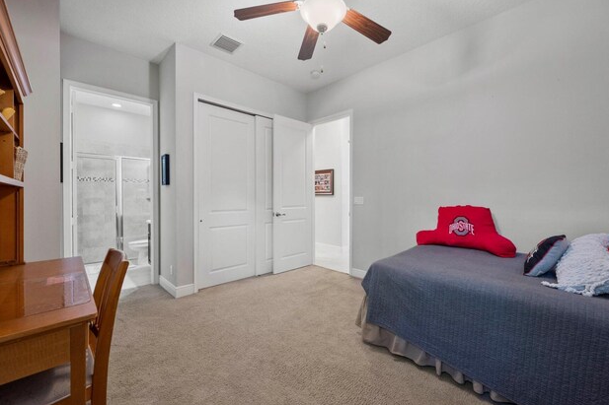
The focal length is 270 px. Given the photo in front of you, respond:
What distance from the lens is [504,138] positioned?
2.54 meters

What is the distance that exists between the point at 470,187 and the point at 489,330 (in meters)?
1.67

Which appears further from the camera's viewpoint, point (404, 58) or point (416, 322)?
point (404, 58)

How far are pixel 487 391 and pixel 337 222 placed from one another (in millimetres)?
4450

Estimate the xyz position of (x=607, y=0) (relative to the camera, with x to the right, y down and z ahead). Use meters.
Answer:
(2.33, -1.56, 2.07)

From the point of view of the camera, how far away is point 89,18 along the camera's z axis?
2.49 m

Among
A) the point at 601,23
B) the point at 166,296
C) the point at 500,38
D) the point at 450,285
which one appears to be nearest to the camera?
the point at 450,285

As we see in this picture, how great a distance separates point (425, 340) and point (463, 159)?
192 centimetres

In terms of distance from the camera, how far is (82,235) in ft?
14.6

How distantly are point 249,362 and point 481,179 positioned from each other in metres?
2.67

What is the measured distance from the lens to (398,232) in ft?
10.8

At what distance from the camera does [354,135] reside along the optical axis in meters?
3.75

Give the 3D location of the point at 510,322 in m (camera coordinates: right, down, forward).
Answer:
(1.09, 0.64, 1.43)

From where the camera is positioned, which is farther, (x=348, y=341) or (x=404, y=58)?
(x=404, y=58)

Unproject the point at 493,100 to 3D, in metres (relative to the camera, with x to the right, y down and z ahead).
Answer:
(1.82, -1.00, 2.60)

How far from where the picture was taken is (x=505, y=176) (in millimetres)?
2541

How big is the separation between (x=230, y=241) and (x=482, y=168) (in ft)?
9.79

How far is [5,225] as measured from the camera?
1.58m

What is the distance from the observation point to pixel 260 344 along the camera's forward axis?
6.79ft

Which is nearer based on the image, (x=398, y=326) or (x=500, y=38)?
(x=398, y=326)

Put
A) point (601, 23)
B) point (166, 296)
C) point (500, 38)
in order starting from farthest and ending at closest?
1. point (166, 296)
2. point (500, 38)
3. point (601, 23)

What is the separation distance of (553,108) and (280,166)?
2.96m

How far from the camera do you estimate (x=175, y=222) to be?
120 inches
